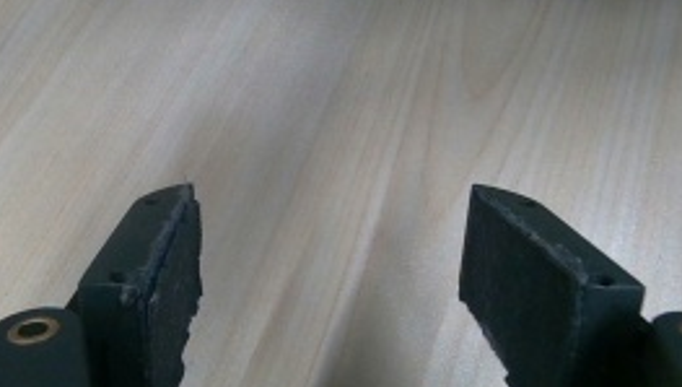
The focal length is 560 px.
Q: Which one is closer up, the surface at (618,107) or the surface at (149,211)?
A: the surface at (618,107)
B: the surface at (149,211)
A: B
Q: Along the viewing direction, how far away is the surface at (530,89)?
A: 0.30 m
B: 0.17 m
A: B
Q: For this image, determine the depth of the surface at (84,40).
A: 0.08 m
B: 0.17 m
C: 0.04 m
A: B
